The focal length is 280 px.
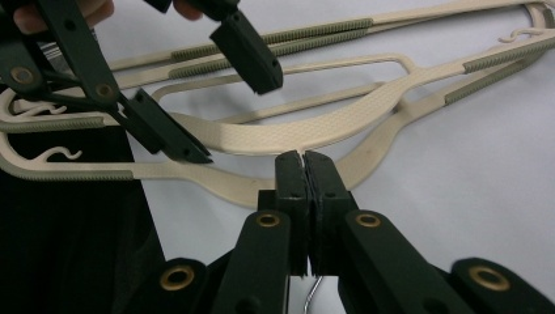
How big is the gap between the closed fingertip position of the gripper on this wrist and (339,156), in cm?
6.5

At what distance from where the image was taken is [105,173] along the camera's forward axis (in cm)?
17.3

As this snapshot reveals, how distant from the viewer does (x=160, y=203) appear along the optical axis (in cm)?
16.5

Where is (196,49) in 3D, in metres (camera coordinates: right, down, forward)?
(-0.060, -0.082, 0.214)

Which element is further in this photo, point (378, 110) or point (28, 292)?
point (28, 292)

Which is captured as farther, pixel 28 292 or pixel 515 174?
pixel 28 292

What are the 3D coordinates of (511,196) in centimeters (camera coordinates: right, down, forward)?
(12.7, 2.1, 15.2)

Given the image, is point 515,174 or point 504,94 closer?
point 515,174

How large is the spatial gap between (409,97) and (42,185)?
0.926 feet

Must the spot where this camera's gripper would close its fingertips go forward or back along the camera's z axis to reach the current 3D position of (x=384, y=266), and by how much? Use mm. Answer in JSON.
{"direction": "back", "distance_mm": 58}

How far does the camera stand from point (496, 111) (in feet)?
0.575

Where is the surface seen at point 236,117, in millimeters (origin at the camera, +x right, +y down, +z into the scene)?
(-26, -27, 187)

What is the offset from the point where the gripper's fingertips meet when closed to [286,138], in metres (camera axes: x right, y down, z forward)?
(-0.005, -0.016, 0.001)

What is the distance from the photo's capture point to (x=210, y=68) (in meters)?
0.206

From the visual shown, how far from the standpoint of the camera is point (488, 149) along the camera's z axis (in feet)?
0.541

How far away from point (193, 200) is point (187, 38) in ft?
0.446

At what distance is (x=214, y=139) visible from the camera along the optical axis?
11.9cm

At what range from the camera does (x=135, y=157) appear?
7.07 inches

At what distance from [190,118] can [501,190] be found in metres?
0.168

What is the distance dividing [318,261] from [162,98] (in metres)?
0.167

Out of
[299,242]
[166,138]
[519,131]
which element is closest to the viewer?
[299,242]

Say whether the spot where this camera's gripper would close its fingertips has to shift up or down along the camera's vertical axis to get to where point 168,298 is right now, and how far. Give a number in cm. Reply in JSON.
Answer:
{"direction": "down", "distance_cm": 1.7}

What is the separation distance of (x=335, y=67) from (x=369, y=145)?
0.068m

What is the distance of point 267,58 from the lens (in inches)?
5.45

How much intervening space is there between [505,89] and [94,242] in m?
0.323

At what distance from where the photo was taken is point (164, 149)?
4.70 inches

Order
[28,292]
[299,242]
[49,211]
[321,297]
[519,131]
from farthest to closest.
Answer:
[49,211] → [28,292] → [519,131] → [321,297] → [299,242]
